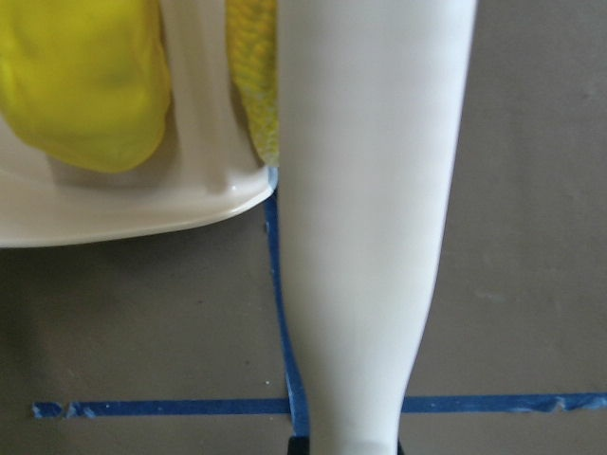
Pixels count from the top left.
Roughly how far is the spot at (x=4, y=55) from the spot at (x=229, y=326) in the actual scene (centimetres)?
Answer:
around 14.8 cm
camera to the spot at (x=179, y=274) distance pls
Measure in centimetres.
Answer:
around 21.9 cm
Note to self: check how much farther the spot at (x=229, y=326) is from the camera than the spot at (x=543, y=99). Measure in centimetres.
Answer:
around 4.9 cm
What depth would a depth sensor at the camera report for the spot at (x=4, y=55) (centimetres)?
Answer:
around 13.1 cm
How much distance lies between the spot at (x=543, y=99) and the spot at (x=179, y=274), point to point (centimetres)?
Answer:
around 18.0 cm
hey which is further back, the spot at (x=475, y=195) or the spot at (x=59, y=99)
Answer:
the spot at (x=475, y=195)
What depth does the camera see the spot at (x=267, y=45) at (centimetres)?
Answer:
around 11.8 cm
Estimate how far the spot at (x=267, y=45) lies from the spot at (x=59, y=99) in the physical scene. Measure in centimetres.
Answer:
around 7.1 cm
